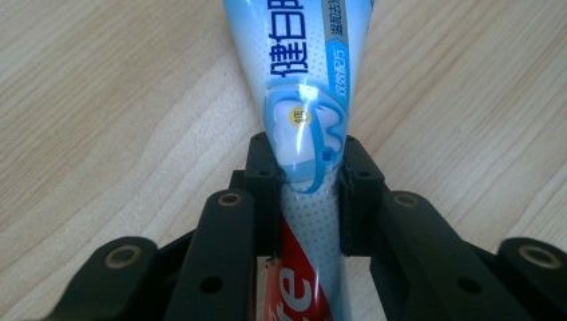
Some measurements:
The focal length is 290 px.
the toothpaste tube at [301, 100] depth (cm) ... 8
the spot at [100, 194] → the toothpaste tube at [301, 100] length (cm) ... 9
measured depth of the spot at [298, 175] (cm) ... 8
